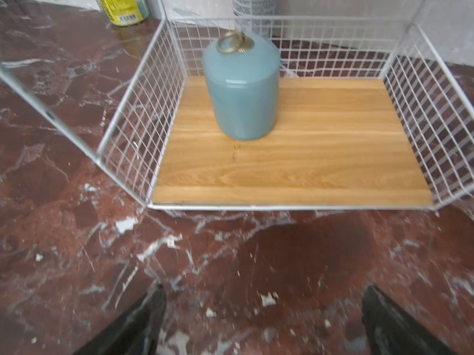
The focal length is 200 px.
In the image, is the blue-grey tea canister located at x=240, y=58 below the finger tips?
no
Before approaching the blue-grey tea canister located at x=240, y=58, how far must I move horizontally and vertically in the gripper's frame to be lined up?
left 2.1 centimetres, up 9.8 centimetres
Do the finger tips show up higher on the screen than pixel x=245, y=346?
yes
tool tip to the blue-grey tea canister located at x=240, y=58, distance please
16.6 centimetres
